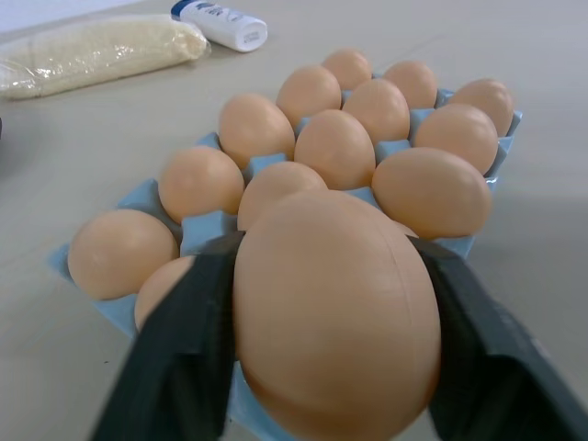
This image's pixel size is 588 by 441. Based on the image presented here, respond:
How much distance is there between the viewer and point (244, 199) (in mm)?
153

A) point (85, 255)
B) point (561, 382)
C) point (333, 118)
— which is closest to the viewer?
point (561, 382)

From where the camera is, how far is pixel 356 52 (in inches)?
10.54

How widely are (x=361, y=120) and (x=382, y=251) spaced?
149mm

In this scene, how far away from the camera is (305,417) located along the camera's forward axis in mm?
64

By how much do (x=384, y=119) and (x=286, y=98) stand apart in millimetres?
65

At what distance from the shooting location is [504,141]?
20.2 centimetres

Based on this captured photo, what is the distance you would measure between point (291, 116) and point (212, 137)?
0.165 feet

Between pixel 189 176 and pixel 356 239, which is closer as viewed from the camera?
pixel 356 239

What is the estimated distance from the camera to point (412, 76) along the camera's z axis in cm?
24.0

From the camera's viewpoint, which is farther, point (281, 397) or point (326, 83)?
point (326, 83)

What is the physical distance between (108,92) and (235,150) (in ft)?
0.700

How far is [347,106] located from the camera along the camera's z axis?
21.3 centimetres

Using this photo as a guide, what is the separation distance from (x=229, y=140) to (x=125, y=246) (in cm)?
8.8

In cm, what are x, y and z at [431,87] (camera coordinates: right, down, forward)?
(9.1, -8.9, 23.7)

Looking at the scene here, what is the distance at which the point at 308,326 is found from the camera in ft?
0.209

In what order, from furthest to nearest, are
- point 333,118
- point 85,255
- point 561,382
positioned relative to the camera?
point 333,118 → point 85,255 → point 561,382

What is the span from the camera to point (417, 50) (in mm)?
380

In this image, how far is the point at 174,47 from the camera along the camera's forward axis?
1.109ft

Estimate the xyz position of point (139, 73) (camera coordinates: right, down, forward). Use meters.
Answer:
(-0.154, -0.150, 0.358)

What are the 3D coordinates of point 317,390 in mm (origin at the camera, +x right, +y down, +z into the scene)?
(4, 29, 62)

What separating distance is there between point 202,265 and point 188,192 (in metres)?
0.093

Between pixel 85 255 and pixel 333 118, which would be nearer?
pixel 85 255
